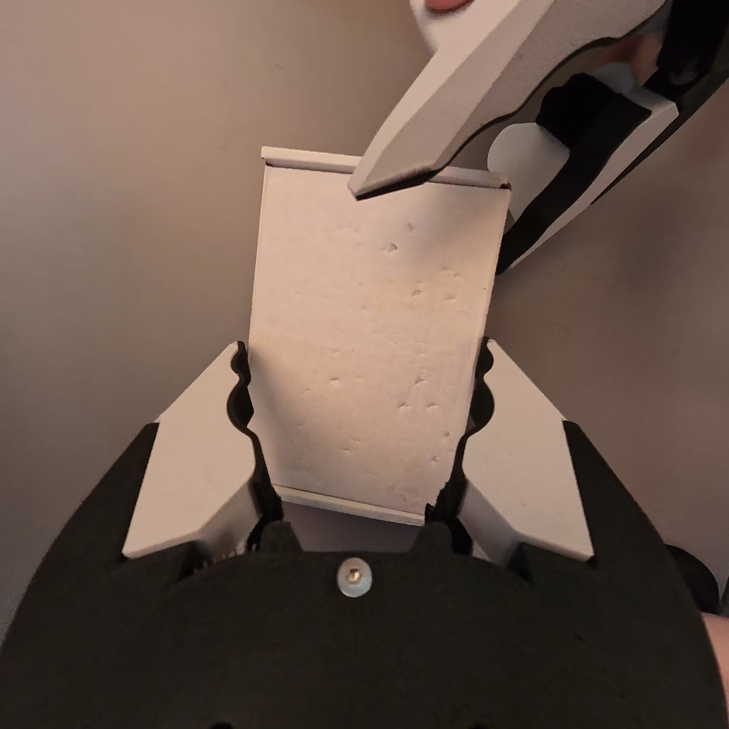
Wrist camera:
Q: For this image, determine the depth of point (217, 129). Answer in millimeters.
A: About 173 millimeters
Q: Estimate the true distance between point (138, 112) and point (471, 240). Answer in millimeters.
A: About 194 millimeters
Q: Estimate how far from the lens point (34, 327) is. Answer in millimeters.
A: About 178 millimeters
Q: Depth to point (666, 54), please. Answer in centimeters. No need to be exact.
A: About 11 centimeters
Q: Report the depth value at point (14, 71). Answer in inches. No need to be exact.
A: About 6 inches
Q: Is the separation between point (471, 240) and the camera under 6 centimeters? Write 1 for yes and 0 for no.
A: 0
